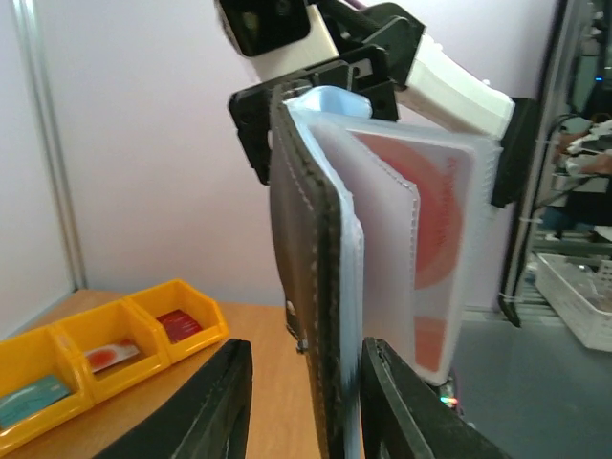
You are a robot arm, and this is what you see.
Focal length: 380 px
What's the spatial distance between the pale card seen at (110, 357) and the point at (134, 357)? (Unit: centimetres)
3.9 cm
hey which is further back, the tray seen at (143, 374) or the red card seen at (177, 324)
The red card
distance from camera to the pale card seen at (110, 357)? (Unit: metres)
0.645 m
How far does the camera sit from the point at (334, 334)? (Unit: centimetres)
7.8 cm
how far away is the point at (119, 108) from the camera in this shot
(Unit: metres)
0.778 m
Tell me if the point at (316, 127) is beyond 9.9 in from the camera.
Nope
